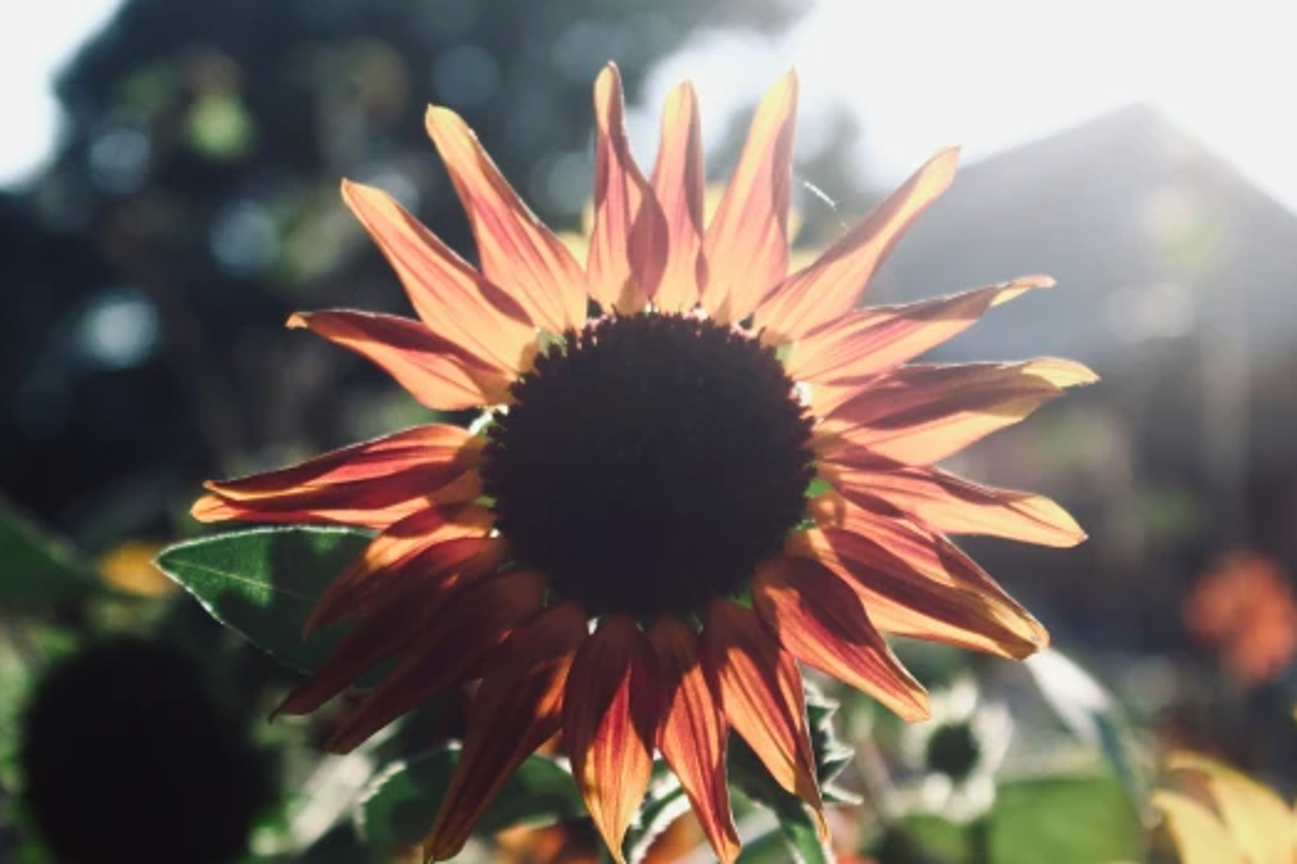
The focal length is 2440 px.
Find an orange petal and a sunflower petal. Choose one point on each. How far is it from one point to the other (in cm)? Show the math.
Orange petal: at (894, 332), depth ≈ 40.8 cm
Sunflower petal: at (941, 407), depth ≈ 40.6 cm
Gap across the image ≈ 1.5 cm
Depth gap = 40.8 − 40.6 = 0.2 cm
Distance = √(gap across the image² + depth gap²) = √(1.5² + 0.2²) = 1.5 cm
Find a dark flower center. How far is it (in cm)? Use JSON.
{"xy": [649, 464], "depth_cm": 43.0}
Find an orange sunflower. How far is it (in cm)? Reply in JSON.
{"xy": [654, 476], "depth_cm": 42.8}
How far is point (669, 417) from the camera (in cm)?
42.6
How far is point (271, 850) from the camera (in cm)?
59.8
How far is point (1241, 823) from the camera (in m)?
0.464
